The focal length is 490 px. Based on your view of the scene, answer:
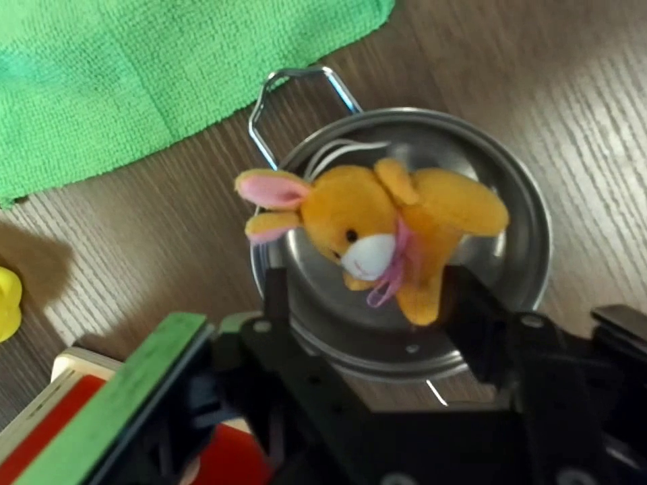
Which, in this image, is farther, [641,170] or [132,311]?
[132,311]

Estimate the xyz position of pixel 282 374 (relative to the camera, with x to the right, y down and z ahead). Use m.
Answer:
(-0.008, 0.026, 0.096)

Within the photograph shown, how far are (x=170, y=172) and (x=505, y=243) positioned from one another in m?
0.138

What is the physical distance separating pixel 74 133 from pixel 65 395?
4.58 inches

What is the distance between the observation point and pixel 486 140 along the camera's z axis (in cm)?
17.2

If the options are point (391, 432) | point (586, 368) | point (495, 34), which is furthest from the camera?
point (495, 34)

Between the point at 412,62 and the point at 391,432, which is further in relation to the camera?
the point at 412,62

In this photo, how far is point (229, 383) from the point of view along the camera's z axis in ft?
0.310

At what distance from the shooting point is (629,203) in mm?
188

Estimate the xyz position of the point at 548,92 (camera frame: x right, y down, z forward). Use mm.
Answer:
(79, -53, 180)

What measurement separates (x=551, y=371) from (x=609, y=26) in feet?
0.428

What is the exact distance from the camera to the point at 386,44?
0.183m

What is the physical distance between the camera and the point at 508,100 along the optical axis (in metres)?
0.183

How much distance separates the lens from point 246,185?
15.2cm

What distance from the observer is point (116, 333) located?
23.8cm

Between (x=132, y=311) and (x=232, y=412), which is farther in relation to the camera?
(x=132, y=311)

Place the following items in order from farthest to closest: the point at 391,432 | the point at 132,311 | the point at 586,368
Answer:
the point at 132,311, the point at 586,368, the point at 391,432

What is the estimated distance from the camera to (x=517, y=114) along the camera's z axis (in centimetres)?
18.4

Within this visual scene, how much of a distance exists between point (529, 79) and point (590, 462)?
0.142 meters

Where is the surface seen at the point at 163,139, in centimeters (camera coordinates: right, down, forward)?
(-6.7, -4.3, 20.2)

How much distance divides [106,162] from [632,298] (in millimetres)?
220

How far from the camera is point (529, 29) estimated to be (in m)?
0.175
